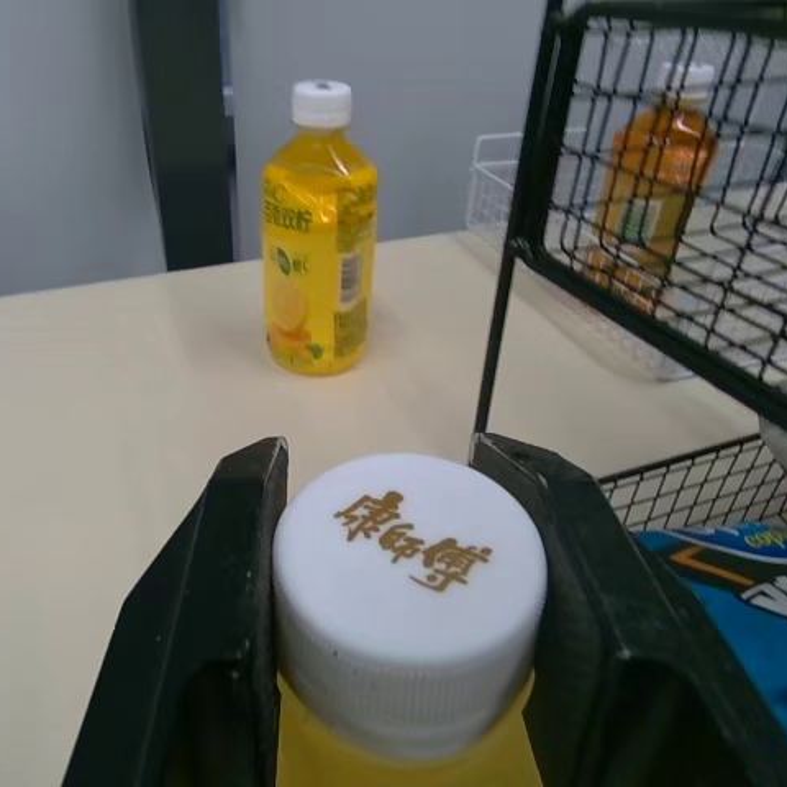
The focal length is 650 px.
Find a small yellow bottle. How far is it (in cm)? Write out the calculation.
Location: (318, 181)
Endpoints: (319, 81), (319, 373)
Span in pixels = 373 - 81 = 292 px
Actual span ~ 15.9 cm
Distance = focal length * actual span / span in pixels = 650 * 15.9 / 292 = 35.4 cm
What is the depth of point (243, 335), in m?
0.432
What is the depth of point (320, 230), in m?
0.340
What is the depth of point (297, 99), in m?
0.327
